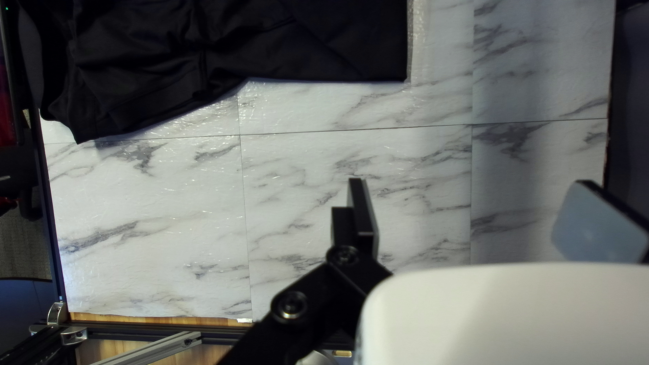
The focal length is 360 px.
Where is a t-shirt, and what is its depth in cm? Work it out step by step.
Pixel: (202, 53)
Opposite edges: (43, 71), (406, 71)
Span in the image = 406 - 43 = 363 px
Actual span ≈ 48.8 cm
Depth = focal length · actual span / span in the image = 360 · 48.8 / 363 = 48.4 cm
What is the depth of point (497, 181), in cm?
45.8
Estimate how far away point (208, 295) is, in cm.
53.1
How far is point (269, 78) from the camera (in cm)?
47.7
